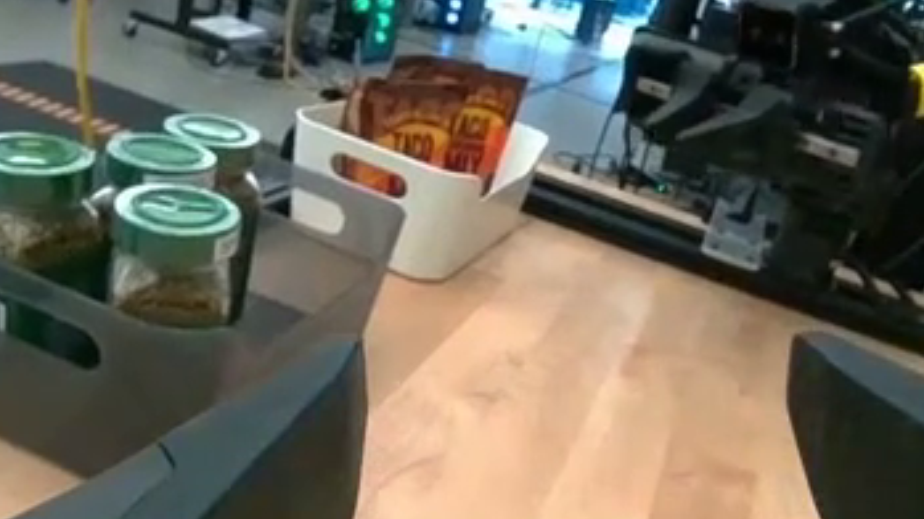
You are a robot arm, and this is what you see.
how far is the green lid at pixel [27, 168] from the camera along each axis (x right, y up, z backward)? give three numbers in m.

(-0.169, 0.024, -0.310)

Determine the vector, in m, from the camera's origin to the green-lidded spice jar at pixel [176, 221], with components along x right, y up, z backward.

(-0.112, 0.005, -0.303)

